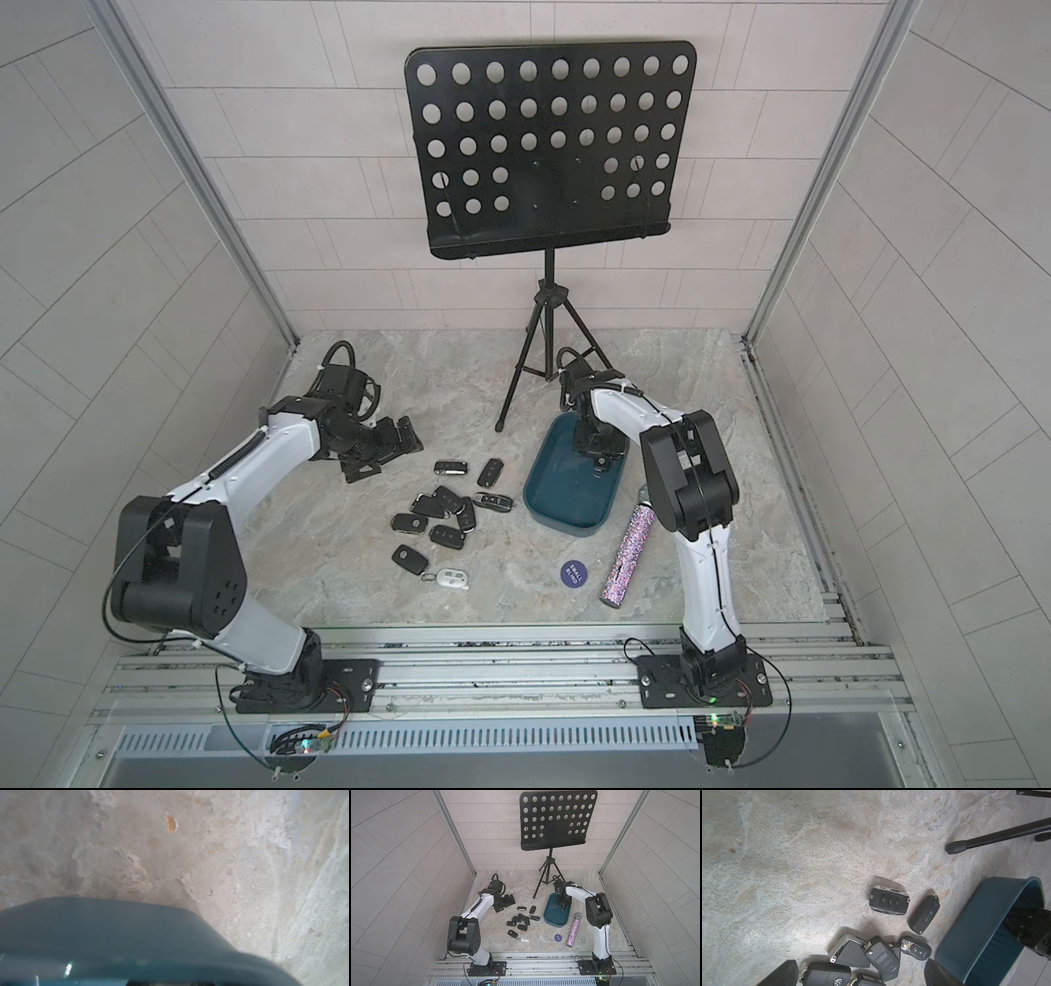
Estimate how far the key fobs located at 888,902 sits to the left or right of the gripper tips. Measure in metres. right 0.036
Can you tell how far the key fobs located at 888,902 is from the camera? Measure in metres. Number only. 0.186
